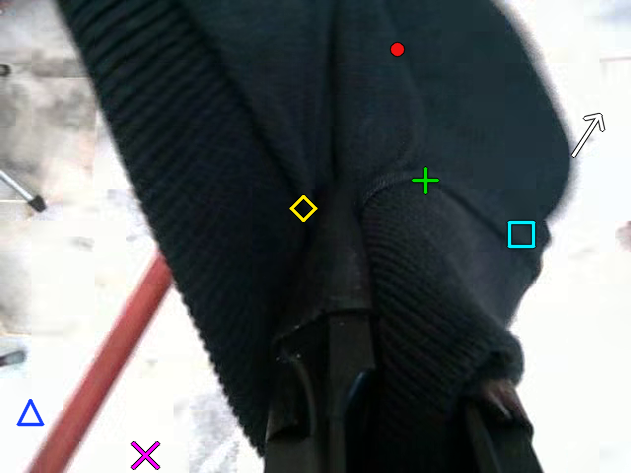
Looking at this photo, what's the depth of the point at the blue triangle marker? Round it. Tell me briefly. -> 79 cm or so.
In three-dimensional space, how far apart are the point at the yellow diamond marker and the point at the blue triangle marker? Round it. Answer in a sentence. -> It comes to 98 cm.
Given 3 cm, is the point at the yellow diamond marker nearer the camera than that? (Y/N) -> N.
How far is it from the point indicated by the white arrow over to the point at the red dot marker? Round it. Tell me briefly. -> roughly 81 cm
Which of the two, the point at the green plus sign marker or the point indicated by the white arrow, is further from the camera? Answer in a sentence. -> The point indicated by the white arrow is farther.
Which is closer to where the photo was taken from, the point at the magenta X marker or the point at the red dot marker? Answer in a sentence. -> The point at the red dot marker is the nearer one.
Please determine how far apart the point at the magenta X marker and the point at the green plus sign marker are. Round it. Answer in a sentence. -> The distance is about 84 cm.
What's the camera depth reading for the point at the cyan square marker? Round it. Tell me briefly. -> Maybe 11 cm.
